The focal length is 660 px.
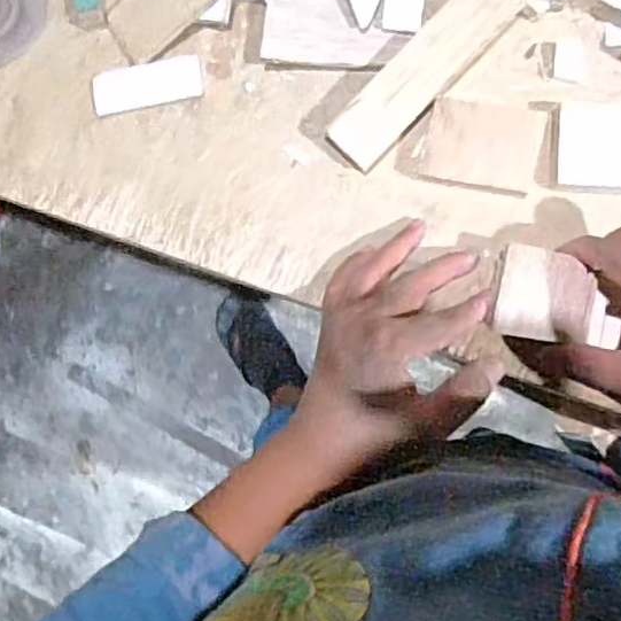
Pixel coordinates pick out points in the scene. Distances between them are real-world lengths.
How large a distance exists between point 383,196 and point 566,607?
0.846 feet

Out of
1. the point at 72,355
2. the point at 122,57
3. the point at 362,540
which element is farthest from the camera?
the point at 72,355

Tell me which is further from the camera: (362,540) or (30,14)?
(30,14)

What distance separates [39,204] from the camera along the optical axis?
44.2cm

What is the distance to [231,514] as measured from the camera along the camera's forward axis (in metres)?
0.353

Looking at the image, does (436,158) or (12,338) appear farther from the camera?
(12,338)

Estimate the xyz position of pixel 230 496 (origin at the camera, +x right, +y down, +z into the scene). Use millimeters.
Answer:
(-44, 101, 366)

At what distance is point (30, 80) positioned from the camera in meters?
0.450

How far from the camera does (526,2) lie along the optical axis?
16.06 inches

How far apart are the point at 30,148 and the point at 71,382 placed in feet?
2.724

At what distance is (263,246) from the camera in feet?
1.413

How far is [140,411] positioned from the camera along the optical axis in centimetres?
120.3

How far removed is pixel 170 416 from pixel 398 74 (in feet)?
3.005

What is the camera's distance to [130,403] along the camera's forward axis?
120.3 centimetres

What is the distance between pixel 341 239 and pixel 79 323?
911mm

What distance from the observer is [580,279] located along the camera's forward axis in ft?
1.245

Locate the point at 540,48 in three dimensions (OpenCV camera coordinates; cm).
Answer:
(14.6, -16.7, 41.8)

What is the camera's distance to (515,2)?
40.6cm

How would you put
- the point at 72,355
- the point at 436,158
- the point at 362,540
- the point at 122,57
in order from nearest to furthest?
the point at 362,540 → the point at 436,158 → the point at 122,57 → the point at 72,355

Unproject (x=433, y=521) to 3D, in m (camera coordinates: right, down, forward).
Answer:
(0.048, 0.083, 0.270)

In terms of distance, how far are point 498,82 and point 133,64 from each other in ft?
0.799

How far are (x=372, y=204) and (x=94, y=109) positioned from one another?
0.667 ft

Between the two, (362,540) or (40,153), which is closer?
(362,540)
